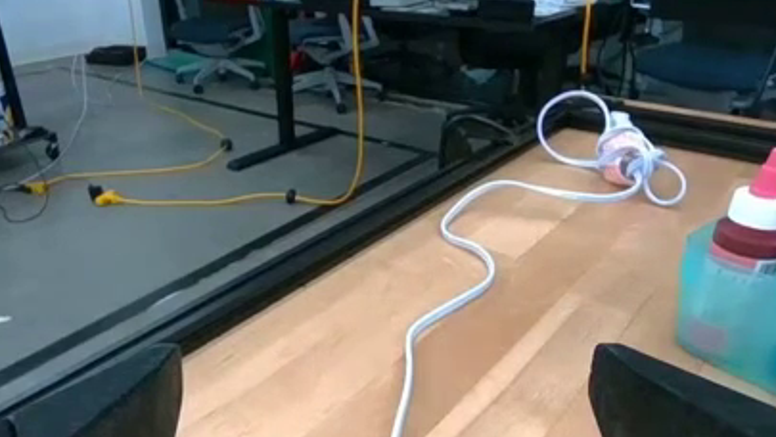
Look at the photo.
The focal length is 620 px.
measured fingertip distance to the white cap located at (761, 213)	29.9 centimetres
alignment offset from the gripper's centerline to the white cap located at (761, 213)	right by 20.9 centimetres; down by 2.6 centimetres
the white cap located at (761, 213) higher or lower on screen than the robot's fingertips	higher
